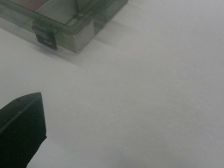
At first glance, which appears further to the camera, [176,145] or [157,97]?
[157,97]

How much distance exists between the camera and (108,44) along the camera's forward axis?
0.234m

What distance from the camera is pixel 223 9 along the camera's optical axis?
27.1 cm

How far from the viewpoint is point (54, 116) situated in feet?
0.592

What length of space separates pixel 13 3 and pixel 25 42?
0.046 metres

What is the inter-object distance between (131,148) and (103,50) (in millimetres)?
119

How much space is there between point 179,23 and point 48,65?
0.593 feet

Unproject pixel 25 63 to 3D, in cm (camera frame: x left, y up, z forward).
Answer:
(10.0, 2.3, 21.8)

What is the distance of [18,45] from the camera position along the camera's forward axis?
23.5cm

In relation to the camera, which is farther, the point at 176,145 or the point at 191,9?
the point at 191,9

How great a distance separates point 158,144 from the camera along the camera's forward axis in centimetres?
16.4

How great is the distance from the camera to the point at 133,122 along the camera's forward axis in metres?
0.176

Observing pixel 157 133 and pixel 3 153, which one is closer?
pixel 3 153

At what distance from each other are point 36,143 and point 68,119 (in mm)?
98

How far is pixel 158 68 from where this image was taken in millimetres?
212

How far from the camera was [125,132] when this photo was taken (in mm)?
170

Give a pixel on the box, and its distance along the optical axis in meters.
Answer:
(82, 36), 0.212 meters

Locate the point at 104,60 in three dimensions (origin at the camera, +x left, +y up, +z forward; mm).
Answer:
(9, 27, 219)
